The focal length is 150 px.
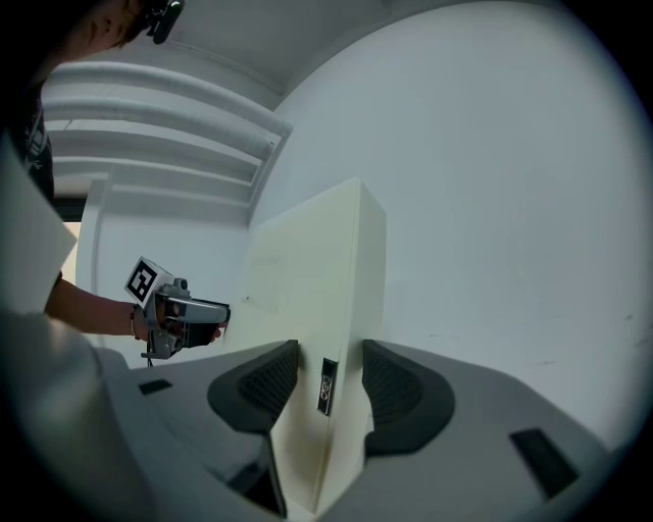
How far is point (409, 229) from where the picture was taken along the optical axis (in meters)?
0.339

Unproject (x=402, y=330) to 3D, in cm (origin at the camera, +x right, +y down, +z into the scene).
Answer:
(18.6, 17.2, 34.1)

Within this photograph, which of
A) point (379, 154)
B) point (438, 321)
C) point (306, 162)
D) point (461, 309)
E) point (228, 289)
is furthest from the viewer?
point (228, 289)

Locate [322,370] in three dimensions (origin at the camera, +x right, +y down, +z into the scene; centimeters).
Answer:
(-0.3, 7.9, 9.8)

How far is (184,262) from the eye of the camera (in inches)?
27.54

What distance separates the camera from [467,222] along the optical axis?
0.253m

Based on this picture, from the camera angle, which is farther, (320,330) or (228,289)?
(228,289)

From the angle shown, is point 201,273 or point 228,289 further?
point 228,289

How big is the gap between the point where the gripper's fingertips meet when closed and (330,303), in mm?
25

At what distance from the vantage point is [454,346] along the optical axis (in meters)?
0.257

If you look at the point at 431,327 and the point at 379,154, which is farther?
the point at 379,154

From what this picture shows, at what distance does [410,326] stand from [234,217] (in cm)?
115.1

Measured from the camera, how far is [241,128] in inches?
25.95

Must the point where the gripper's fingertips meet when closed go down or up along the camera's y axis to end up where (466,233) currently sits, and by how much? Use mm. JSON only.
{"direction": "up", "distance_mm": 111}

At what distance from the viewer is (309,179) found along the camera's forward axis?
0.580 metres

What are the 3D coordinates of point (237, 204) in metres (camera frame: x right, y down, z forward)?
(-0.645, -0.409, 0.976)

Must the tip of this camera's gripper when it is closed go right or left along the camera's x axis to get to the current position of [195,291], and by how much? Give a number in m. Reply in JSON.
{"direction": "left", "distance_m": 0.759}

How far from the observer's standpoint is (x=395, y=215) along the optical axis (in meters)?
0.362

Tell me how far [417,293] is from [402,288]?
3.8 cm

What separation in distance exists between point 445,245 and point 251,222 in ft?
3.452

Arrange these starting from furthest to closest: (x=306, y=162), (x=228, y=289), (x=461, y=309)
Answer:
(x=228, y=289) > (x=306, y=162) > (x=461, y=309)

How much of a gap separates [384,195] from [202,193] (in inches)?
42.88

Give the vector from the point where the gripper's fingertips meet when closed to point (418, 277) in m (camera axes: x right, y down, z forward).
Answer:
(0.218, -0.015, 0.217)

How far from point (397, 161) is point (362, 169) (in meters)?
0.109

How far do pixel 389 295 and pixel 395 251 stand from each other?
0.365 feet

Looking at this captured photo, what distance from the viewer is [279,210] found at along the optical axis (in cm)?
72.8

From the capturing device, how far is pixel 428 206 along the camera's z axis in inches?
12.16
